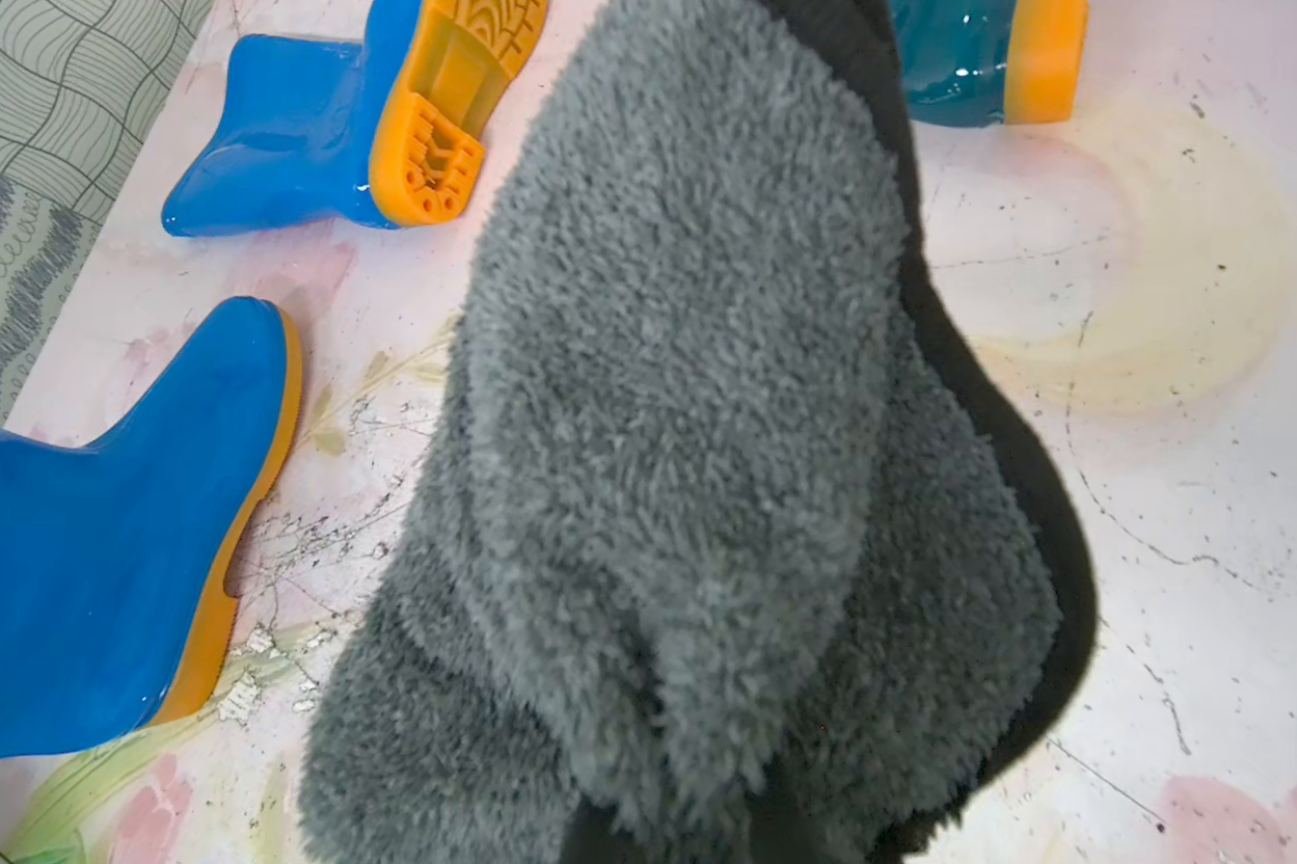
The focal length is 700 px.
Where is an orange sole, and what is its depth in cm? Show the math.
Pixel: (483, 16)
Edges: (413, 37), (519, 69)
Size in the image = sqrt((519 - 413)**2 + (69 - 37)**2) = 111 px
True size ~ 7.2 cm
Depth = focal length * true size / size in the image = 700 * 7.2 / 111 = 45.4 cm
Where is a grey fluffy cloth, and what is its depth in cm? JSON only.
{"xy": [718, 569], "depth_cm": 7.5}
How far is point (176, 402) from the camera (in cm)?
43.9
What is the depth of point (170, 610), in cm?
38.6
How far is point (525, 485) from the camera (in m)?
0.079
